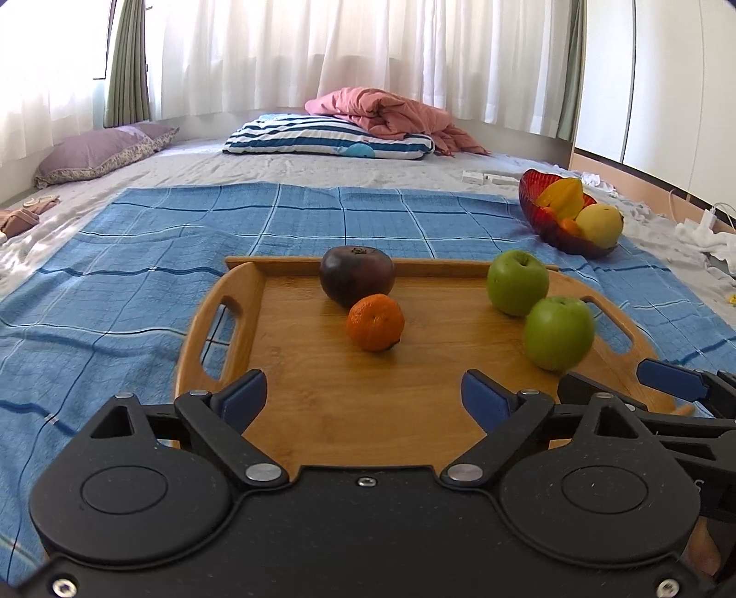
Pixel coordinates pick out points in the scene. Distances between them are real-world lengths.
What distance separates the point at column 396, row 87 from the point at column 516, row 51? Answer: ~0.71m
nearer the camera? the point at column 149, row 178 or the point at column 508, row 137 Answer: the point at column 149, row 178
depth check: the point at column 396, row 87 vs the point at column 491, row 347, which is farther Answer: the point at column 396, row 87
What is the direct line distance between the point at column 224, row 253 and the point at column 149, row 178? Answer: ~0.65m
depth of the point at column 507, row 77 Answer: ~1.43m
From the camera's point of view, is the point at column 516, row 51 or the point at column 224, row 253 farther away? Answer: the point at column 516, row 51
